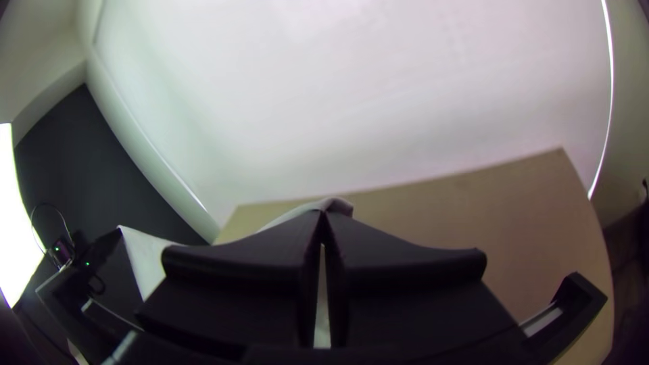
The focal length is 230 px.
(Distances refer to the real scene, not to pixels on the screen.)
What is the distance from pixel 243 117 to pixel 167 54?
383 millimetres

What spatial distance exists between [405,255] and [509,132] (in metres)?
0.591

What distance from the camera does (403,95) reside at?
491 millimetres

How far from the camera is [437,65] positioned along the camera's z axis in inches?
16.67

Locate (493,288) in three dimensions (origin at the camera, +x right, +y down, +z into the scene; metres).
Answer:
(0.290, 0.230, 0.266)

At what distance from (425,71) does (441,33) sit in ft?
0.309

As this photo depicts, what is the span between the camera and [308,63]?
0.518 m

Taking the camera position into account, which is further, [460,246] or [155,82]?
[155,82]

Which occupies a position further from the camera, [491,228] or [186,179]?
[186,179]

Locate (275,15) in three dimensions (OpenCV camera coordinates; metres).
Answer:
(-0.111, -0.323, 0.462)

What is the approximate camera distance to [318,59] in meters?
0.505

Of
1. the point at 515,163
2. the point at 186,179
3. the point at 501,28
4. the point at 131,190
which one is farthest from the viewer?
the point at 131,190

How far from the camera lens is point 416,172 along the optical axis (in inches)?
23.42

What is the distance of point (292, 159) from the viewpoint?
720 millimetres

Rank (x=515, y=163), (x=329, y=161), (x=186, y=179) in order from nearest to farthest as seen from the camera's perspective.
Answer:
(x=515, y=163) → (x=329, y=161) → (x=186, y=179)

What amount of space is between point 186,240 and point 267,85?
1.657m

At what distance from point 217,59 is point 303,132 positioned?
0.335 metres

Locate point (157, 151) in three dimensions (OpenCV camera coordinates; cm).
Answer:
(-90.5, -1.7, 103.9)

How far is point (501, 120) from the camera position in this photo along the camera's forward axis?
0.429 meters

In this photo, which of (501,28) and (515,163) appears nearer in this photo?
(501,28)

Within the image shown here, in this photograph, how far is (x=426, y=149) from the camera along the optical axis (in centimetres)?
54.7

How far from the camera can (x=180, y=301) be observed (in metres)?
0.032

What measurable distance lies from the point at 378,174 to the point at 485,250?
368mm
